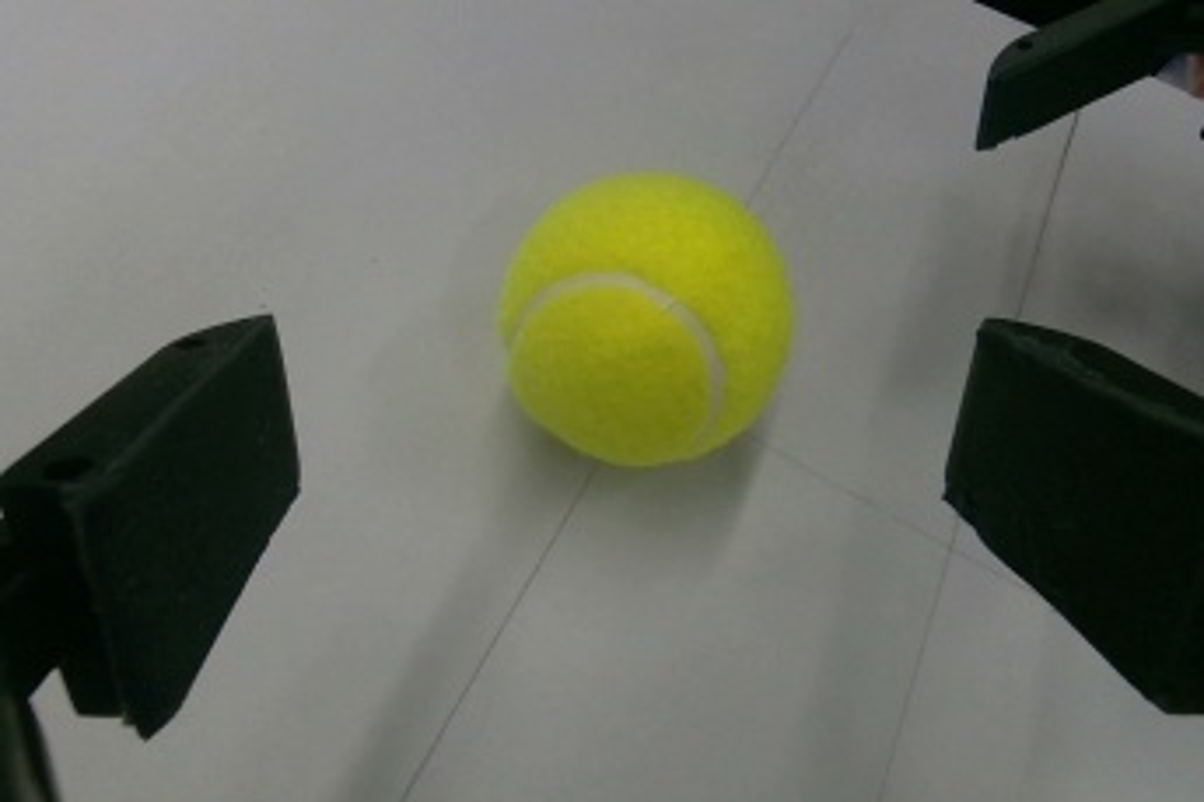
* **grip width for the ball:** 6.2 centimeters.
